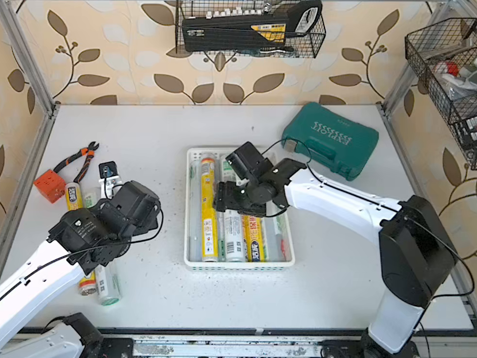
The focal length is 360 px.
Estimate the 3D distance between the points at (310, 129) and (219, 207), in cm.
45.9
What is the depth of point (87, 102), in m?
1.268
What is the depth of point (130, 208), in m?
0.545
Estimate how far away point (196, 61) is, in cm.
112.9
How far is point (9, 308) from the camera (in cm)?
43.2
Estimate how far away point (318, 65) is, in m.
1.138
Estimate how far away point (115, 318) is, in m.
0.823
